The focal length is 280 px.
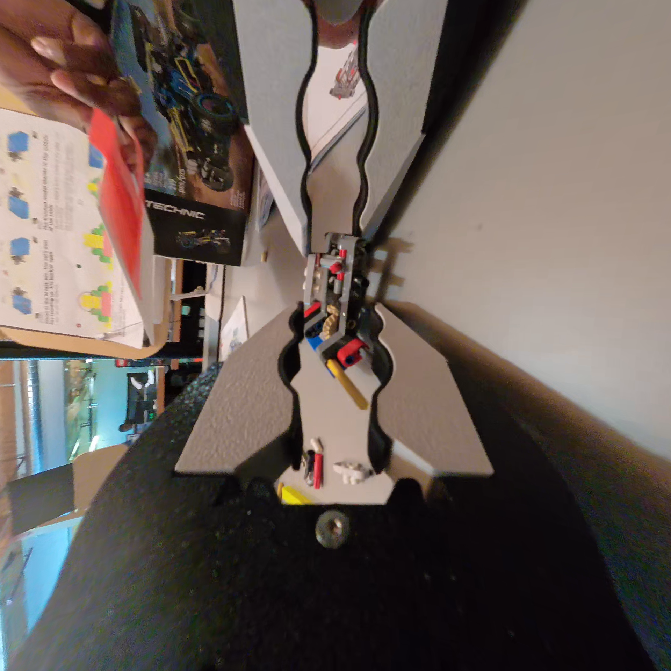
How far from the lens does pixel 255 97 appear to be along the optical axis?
0.103 meters

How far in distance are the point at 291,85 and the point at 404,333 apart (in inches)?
3.91

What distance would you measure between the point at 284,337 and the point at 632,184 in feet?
0.359

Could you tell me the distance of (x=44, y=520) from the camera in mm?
1442

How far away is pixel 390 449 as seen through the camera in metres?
0.070

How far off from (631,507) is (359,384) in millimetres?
113

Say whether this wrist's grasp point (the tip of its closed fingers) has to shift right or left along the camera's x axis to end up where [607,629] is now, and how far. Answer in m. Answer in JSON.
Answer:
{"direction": "right", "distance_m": 0.041}

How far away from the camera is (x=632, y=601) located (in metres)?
0.071

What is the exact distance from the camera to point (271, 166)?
11.9 cm

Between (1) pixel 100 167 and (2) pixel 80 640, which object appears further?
(1) pixel 100 167

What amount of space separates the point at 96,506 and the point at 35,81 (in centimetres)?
29.3

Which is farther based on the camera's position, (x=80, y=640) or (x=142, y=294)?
(x=142, y=294)

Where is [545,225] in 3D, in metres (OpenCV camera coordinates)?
(0.066, -0.034, 0.088)

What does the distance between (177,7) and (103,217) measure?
10.41 inches

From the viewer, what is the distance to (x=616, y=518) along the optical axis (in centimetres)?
7.4

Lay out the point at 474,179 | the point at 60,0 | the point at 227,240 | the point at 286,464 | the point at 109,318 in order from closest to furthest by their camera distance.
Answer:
the point at 286,464 < the point at 474,179 < the point at 60,0 < the point at 227,240 < the point at 109,318

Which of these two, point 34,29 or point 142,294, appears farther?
point 142,294

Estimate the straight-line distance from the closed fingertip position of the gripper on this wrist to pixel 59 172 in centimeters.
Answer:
47.2

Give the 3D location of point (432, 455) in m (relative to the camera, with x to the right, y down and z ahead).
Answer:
(0.023, 0.028, 0.066)

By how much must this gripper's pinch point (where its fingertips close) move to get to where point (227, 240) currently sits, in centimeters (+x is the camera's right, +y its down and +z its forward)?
(-13.8, -10.7, 20.7)

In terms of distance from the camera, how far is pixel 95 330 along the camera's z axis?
0.418 metres

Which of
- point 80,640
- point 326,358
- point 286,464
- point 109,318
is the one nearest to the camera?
point 80,640

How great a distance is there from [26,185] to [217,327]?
305mm

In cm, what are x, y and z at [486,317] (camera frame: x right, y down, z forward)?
(5.6, -0.7, 10.3)

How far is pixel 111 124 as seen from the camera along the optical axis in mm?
187

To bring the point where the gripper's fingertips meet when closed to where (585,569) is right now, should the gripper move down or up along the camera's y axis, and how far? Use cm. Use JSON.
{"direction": "down", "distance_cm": 5.5}

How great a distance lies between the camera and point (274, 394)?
82 mm
